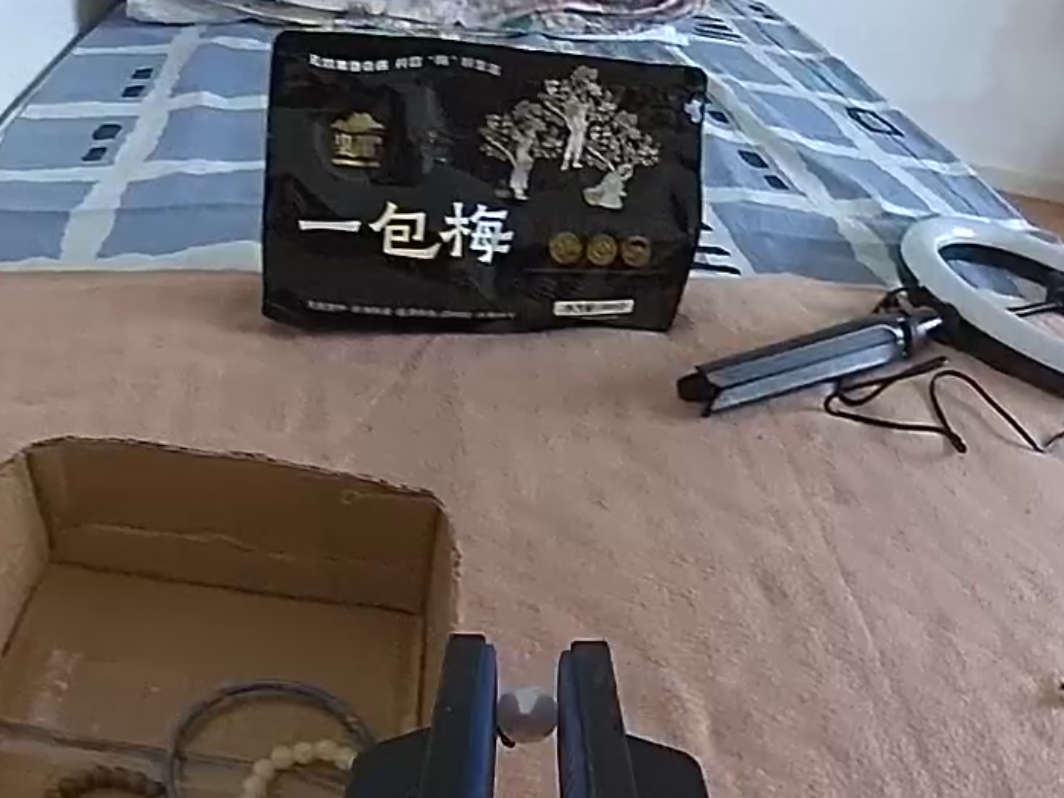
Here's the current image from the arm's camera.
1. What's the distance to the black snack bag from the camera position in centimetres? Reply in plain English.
I'd say 47.4cm.
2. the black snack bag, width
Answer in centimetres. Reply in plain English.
Around 15.1cm across.
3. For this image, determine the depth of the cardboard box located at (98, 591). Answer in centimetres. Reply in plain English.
Its depth is about 33.2cm.
